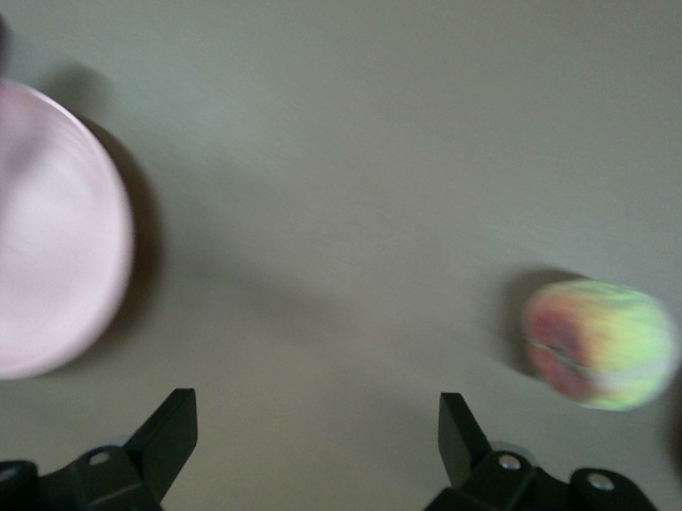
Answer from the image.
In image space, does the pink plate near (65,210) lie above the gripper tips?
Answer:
Yep.
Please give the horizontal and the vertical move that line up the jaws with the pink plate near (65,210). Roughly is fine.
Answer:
The end effector points straight at the pink plate after shifting 19 centimetres left and 9 centimetres up.
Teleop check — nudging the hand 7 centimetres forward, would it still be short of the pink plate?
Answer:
Yep.
